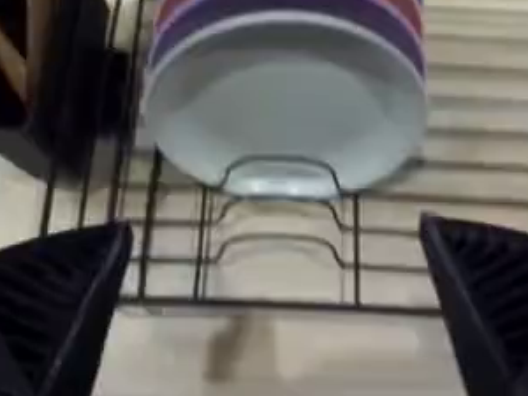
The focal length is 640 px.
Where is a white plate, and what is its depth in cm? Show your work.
Location: (284, 90)
Edge pixels: (143, 103), (425, 103)
Apparent size = 425 - 143 = 282 px
True size ≈ 17.1 cm
Distance from the camera = focal length × true size / apparent size = 640 × 17.1 / 282 = 38.8 cm
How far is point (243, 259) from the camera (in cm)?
46.1
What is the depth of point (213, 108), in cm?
41.9
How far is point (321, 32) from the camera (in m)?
0.363
